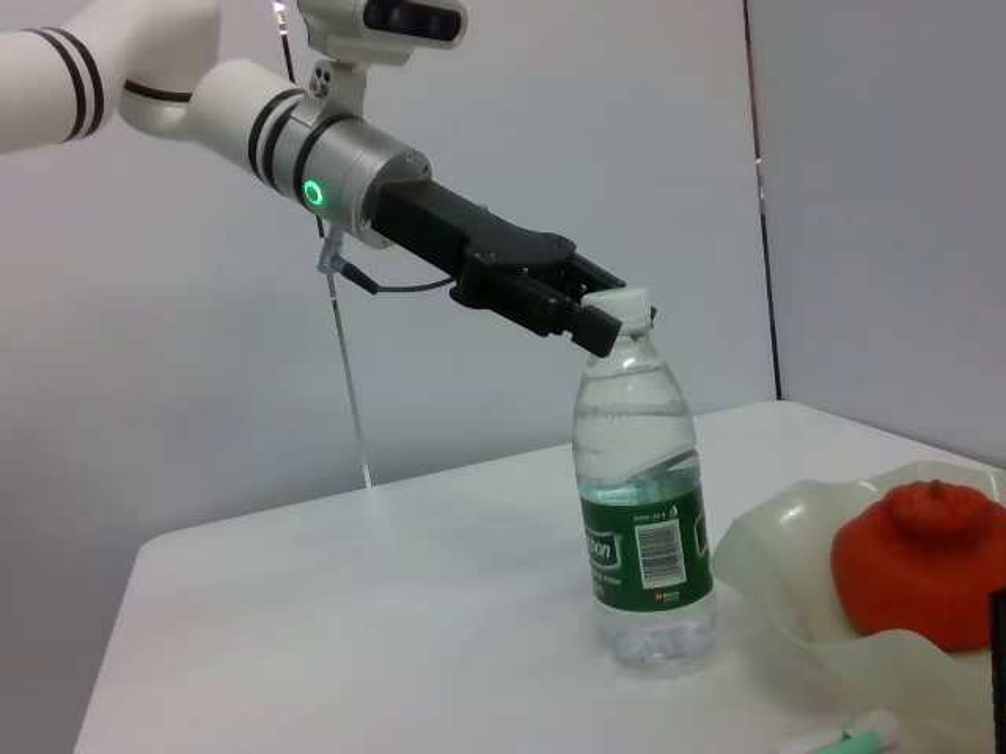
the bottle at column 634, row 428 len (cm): 18.6
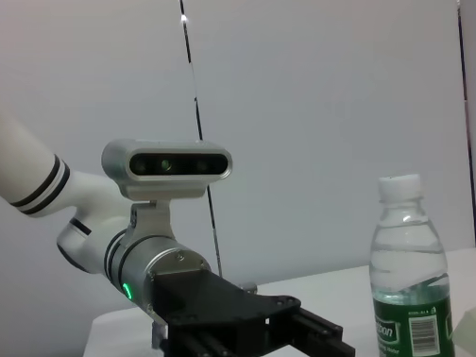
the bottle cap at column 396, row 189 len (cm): 3.1
